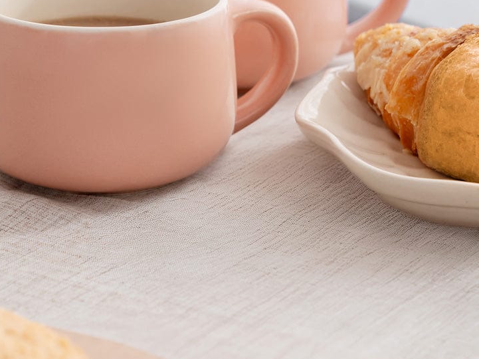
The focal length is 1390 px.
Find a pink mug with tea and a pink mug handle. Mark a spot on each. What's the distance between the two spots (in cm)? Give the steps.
Pink mug with tea: pixel (113, 76), depth ≈ 46.5 cm
Pink mug handle: pixel (278, 58), depth ≈ 52.2 cm
Difference across the image ≈ 6.1 cm
Depth difference = 52.2 - 46.5 = 5.7 cm
Total distance = sqrt(difference across the image^2 + depth difference^2) = sqrt(6.1^2 + 5.7^2) = 8.3 cm
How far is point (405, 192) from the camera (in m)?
0.455
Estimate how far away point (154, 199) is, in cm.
48.6
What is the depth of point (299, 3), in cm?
56.4
